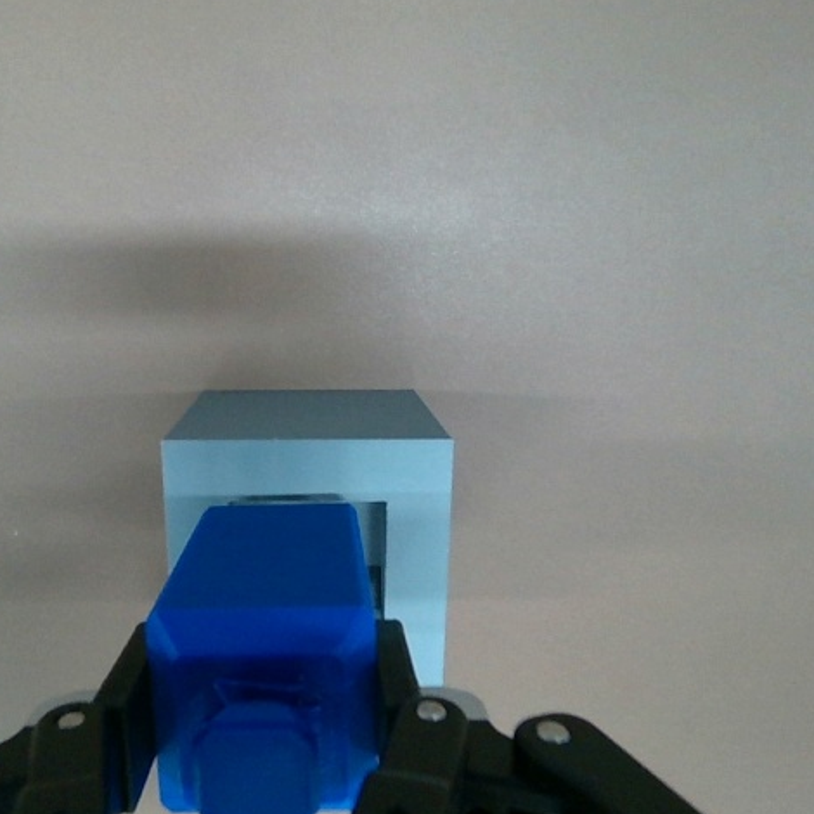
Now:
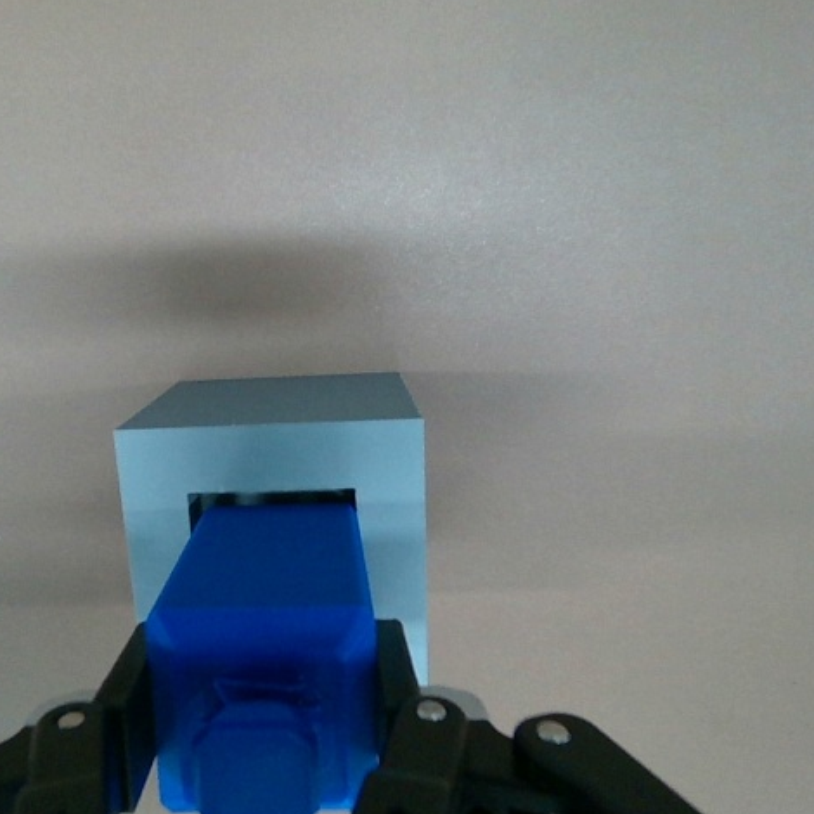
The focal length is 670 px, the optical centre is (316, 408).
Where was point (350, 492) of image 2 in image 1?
[381, 505]
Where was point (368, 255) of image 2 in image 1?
[392, 279]
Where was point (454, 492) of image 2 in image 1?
[460, 505]
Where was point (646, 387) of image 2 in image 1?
[642, 414]
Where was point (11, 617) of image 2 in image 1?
[24, 612]
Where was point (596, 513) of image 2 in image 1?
[590, 529]
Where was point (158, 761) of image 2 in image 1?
on the gripper
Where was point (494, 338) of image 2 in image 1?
[505, 363]
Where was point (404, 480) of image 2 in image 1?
[432, 496]
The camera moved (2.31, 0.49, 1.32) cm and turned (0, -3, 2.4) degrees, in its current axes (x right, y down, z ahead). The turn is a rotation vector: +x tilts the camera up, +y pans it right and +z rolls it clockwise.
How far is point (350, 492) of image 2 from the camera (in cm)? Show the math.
Match in image 1: (381, 505)
Lens distortion: small
Corrected for the turn = (381, 505) rotated by (0, 3, -2.4) degrees = (421, 502)
Parallax in x = 421 − 350 = 71 px
Pixels from centre = 421 − 316 = 105 px
Depth = (focal length × move right − pixels from centre × move ahead) / parallax = (670 × 2.31 − 105 × 1.32) / 71 = (1547.7 − 138.6) / 71 = 1409.1 / 71 = 19.8 cm
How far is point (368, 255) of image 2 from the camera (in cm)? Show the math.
Match in image 1: (392, 279)
Lens distortion: small
Corrected for the turn = (392, 279) rotated by (0, 3, -2.4) degrees = (422, 274)
Parallax in x = 422 − 368 = 54 px
Pixels from centre = 422 − 316 = 106 px
Depth = (focal length × move right − pixels from centre × move ahead) / parallax = (670 × 2.31 − 106 × 1.32) / 54 = (1547.7 − 139.92) / 54 = 1407.78 / 54 = 26.1 cm
